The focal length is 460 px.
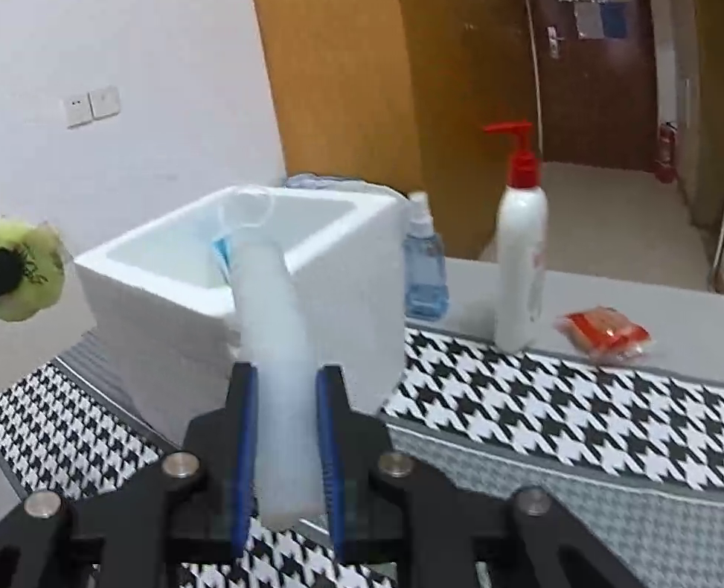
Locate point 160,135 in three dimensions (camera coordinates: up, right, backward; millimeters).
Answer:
(488, -610, -1241)

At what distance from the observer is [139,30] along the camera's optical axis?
3.527 ft

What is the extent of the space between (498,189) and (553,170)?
1.261 metres

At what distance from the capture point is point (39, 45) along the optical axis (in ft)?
2.729

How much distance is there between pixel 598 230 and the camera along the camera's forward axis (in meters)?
2.331

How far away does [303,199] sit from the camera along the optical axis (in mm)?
350

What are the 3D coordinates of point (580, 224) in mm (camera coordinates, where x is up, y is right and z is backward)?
(374, 1288, -2423)

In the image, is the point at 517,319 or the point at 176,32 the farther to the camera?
the point at 176,32

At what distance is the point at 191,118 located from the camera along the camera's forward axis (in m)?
1.327

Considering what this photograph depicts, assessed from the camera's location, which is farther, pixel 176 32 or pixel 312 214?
pixel 176 32

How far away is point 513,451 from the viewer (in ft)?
1.009

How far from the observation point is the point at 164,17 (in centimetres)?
113.5

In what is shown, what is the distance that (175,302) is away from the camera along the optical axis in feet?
0.715

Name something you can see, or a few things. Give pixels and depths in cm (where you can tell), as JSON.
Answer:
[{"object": "white roll", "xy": [278, 371], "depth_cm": 12.6}, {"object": "small blue spray bottle", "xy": [425, 275], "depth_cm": 45.5}, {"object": "red-capped pump bottle", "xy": [520, 260], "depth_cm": 35.8}, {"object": "blue mask", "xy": [222, 248]}]

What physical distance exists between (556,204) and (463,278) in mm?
2515

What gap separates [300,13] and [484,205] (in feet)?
4.222

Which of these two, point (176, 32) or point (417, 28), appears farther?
point (417, 28)

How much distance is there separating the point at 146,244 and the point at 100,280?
0.067 m
